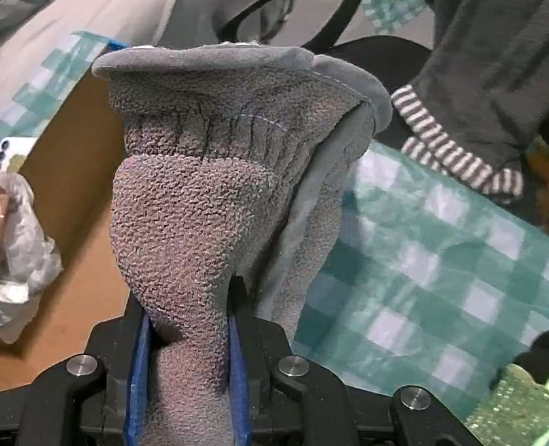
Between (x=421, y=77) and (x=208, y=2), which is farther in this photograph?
(x=208, y=2)

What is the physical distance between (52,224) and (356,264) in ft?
0.89

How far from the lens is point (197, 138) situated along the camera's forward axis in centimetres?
10.1

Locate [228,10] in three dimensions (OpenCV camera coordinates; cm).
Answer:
(-5.5, -30.2, 52.0)

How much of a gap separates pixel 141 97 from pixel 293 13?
1386 mm

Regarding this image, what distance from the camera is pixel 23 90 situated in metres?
0.43

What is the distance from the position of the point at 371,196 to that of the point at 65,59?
0.41m

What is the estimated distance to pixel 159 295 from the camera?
0.319ft

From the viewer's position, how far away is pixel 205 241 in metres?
0.10

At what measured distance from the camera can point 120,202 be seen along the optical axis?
10.0cm

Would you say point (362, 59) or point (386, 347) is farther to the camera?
point (362, 59)

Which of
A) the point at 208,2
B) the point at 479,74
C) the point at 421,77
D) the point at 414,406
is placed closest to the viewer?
the point at 414,406

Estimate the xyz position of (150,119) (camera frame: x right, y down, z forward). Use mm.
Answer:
(-32, -27, 100)

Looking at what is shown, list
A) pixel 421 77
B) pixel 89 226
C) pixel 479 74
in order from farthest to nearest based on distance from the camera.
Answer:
pixel 421 77 → pixel 479 74 → pixel 89 226

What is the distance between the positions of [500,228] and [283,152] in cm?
30.2

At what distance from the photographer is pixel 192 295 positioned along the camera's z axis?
9.8 centimetres

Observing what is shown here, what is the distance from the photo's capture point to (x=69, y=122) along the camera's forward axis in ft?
0.97

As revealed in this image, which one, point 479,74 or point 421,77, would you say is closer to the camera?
point 479,74

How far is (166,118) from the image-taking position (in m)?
0.10

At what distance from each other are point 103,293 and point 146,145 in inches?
11.44

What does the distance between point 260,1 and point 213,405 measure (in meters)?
0.56

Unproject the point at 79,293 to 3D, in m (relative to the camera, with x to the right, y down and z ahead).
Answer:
(-0.183, 0.070, 0.349)

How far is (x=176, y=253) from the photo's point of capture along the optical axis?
0.324 ft
